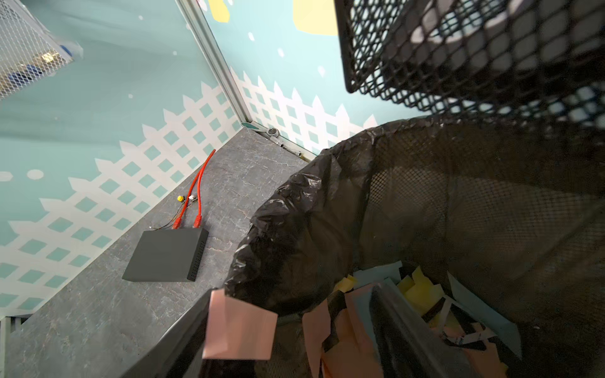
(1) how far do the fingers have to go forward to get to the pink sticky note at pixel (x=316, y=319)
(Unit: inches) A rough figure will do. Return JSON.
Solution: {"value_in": 3}
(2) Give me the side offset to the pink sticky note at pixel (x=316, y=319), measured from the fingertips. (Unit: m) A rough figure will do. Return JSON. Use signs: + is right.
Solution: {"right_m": 0.02}
